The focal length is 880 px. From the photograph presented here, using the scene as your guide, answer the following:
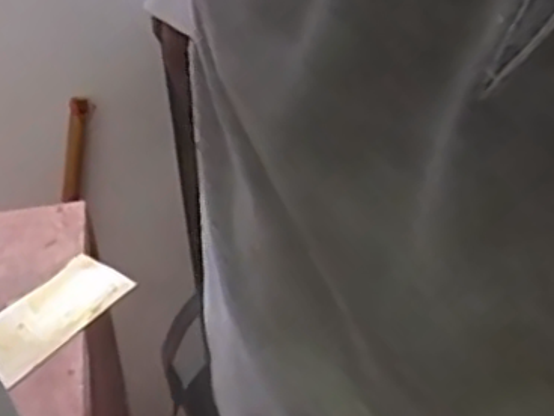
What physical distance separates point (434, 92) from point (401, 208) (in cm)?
4.5

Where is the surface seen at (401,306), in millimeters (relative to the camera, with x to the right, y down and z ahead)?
(42, 34, 303)

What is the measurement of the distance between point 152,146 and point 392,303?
43.04 inches

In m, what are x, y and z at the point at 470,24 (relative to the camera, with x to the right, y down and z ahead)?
(0.051, -0.048, 0.231)

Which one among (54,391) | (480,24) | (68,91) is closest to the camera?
(480,24)

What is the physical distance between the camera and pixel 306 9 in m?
0.257

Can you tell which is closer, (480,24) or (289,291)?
(480,24)

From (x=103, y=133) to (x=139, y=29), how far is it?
16.6 centimetres

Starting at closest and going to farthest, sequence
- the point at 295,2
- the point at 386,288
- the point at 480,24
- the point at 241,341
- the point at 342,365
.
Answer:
1. the point at 480,24
2. the point at 295,2
3. the point at 386,288
4. the point at 342,365
5. the point at 241,341

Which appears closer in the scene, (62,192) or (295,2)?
(295,2)

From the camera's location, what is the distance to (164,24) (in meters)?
1.085

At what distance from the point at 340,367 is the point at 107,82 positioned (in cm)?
102.3

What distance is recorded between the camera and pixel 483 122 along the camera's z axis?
24.3cm

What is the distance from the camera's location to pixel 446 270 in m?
0.284

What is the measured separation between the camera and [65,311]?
82.4 centimetres

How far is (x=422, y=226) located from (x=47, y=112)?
1.069 meters

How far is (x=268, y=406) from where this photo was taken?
0.398 m

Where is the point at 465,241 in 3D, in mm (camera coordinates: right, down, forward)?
(58, 10, 274)

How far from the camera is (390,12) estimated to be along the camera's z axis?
24.2 centimetres

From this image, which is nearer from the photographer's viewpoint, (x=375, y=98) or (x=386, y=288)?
(x=375, y=98)

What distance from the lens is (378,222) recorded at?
0.945 feet

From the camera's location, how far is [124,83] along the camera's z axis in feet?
4.318

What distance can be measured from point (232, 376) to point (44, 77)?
92.7 centimetres
